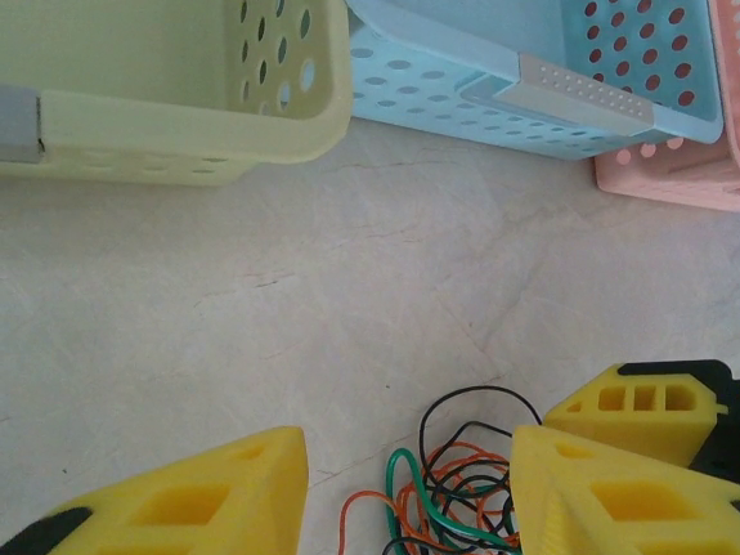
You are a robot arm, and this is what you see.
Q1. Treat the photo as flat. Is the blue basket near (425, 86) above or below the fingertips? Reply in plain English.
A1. The blue basket near (425, 86) appears above the fingertips in the photo.

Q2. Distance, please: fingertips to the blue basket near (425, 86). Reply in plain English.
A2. Distance from the fingertips to the blue basket near (425, 86): 0.138 metres.

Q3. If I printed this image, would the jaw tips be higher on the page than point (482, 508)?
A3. Yes.

